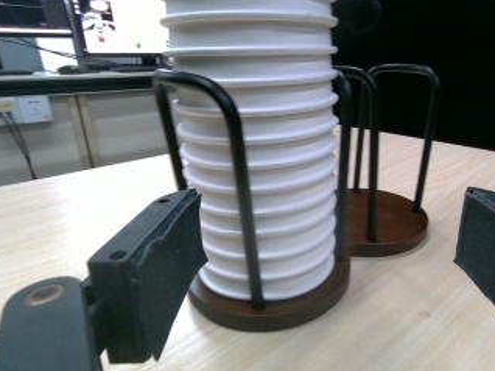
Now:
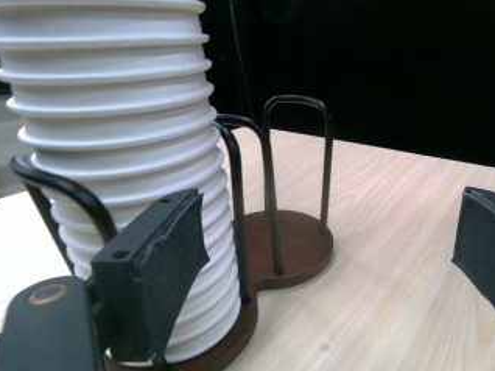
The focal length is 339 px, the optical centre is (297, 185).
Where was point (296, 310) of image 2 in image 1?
[390, 278]
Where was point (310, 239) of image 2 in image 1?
[403, 215]
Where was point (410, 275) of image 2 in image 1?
out of view
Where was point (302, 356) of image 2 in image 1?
[400, 318]
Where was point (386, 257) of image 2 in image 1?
hidden
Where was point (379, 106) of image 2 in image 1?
[465, 115]
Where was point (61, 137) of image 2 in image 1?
[204, 45]
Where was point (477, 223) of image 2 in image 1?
on the gripper
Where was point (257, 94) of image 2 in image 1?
hidden
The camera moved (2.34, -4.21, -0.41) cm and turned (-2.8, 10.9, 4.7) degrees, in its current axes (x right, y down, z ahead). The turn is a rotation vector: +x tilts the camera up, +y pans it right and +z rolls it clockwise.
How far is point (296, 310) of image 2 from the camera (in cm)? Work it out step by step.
Match in image 1: (390, 278)
Lens distortion: small
Corrected for the turn = (390, 278) rotated by (2.8, -10.9, -4.7) degrees = (329, 253)
Parallax in y = 253 - 310 = -57 px
Pixels from centre = 253 - 185 = 68 px
Depth = (focal length · move down - pixels from centre · move ahead) / parallax = (339 · (-4.21) - 68 · (-0.41)) / (-57) = (-1427.19 - (-27.88)) / (-57) = -1399.31 / (-57) = 24.5 cm
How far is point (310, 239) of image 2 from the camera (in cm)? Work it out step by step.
Match in image 1: (403, 215)
Lens distortion: small
Corrected for the turn = (403, 215) rotated by (2.8, -10.9, -4.7) degrees = (337, 192)
Parallax in y = 192 - 239 = -47 px
Pixels from centre = 192 - 185 = 7 px
Depth = (focal length · move down - pixels from centre · move ahead) / parallax = (339 · (-4.21) - 7 · (-0.41)) / (-47) = (-1427.19 - (-2.87)) / (-47) = -1424.32 / (-47) = 30.3 cm
